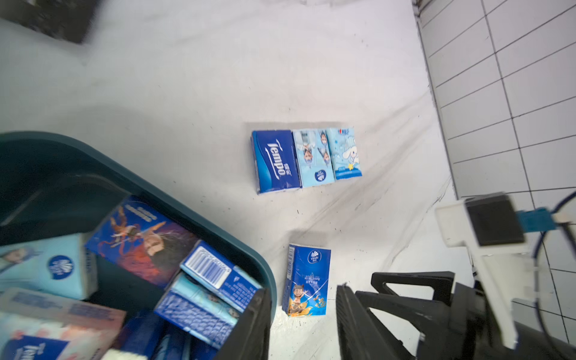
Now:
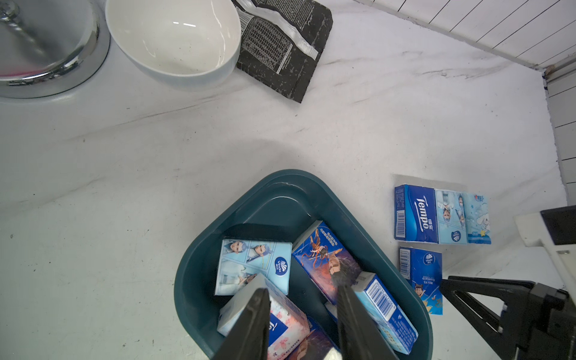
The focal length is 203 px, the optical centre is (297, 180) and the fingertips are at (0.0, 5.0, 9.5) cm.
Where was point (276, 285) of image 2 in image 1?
[54, 293]
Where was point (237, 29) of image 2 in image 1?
out of view
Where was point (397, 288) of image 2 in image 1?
[233, 249]
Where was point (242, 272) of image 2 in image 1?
out of view
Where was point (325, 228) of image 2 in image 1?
[135, 203]
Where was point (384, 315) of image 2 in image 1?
[213, 283]
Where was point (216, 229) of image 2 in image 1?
out of view
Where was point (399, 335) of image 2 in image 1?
[236, 299]
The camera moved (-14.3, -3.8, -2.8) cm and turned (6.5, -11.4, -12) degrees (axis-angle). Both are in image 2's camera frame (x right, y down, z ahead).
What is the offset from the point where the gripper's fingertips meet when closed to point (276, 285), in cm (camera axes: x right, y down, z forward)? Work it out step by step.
Match in image 1: (54, 293)
Lens distortion: small
Corrected for the turn = (54, 293) rotated by (-6.5, 11.4, 12) degrees = (109, 256)
Shift in x = 109 - 276 = -167 px
Pixels from centre = 109 - 297 = -188 px
Depth = (focal length * move right - pixels from centre * move ahead) / shift = (203 * (-14.3) - (-188) * (-2.8)) / (-167) = (-2902.9 - 526.4) / (-167) = -3429.3 / (-167) = 20.5 cm
Right of the camera: about -2.2 cm
Down from the camera: about 10.0 cm
From the fingertips = (right, down, depth) - fingertips = (-2.2, 10.0, 20.5) - (0.0, 5.0, 9.5) = (-2.2, 5.0, 11.0) cm
Between the fingers? no
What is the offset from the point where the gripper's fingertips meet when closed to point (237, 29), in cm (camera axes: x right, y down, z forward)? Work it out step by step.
Match in image 1: out of view, so can't triangulate
Estimated depth: about 21.6 cm
Right of the camera: about -6.4 cm
Down from the camera: about -15.2 cm
From the fingertips = (right, down, depth) - fingertips = (-6.4, -15.2, 21.6) - (0.0, 5.0, 9.5) = (-6.4, -20.2, 12.1) cm
Between the fingers? no
